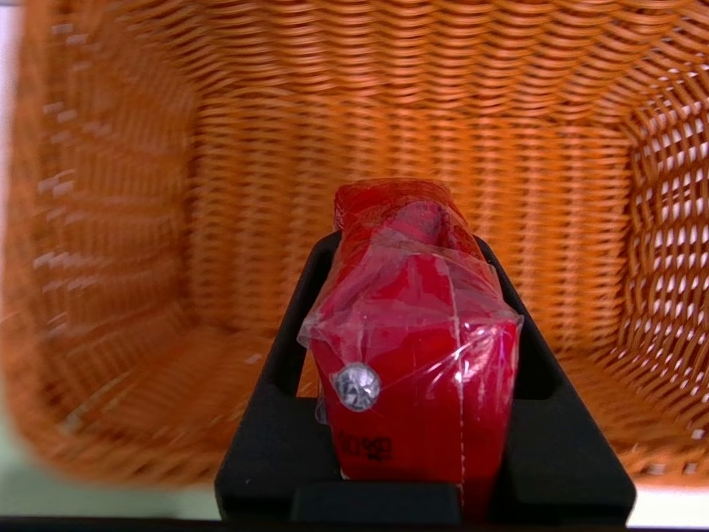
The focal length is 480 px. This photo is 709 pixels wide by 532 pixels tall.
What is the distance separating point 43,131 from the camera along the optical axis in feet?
0.526

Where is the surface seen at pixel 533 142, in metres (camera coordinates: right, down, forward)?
(0.097, -0.067, 0.261)

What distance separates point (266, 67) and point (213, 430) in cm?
16.7

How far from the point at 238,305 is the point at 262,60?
0.119 m

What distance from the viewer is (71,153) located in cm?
17.2

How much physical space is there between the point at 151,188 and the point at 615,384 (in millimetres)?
237

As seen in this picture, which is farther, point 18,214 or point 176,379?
point 176,379

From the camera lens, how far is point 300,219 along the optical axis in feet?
0.811

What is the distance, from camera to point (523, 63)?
225 millimetres

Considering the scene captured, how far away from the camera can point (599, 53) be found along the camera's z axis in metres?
0.218

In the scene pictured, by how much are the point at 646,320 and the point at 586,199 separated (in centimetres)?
7.1

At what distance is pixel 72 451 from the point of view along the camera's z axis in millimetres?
154

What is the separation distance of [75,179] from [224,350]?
0.321 feet

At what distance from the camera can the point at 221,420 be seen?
0.178 metres

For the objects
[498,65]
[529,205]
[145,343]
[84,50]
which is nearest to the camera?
[84,50]

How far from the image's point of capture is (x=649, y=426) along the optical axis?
0.195 meters

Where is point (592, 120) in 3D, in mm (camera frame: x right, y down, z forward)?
(131, -80, 263)

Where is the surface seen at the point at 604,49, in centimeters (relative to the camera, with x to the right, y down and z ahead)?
(11.3, -9.8, 21.6)

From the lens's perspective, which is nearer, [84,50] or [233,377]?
[84,50]

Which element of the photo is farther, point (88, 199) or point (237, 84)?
point (237, 84)

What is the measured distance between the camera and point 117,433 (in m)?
0.162

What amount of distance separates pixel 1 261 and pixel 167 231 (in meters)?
0.079

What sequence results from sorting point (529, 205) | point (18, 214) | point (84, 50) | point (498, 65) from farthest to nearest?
point (529, 205) → point (498, 65) → point (84, 50) → point (18, 214)
